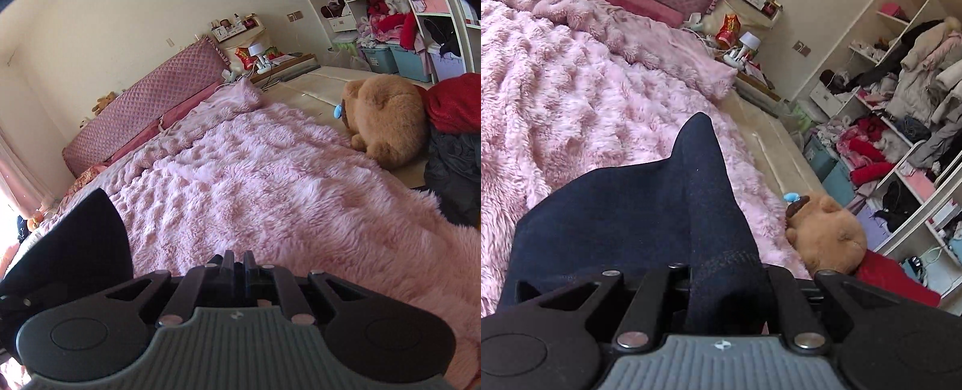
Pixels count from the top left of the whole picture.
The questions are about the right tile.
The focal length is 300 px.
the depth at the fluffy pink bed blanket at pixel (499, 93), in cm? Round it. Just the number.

32

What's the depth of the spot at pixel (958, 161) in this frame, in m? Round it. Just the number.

1.35

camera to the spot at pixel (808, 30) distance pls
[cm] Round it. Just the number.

218

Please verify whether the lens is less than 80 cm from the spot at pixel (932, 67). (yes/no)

no

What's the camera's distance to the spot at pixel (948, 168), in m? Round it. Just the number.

1.38

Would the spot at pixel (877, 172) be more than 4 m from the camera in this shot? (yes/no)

no

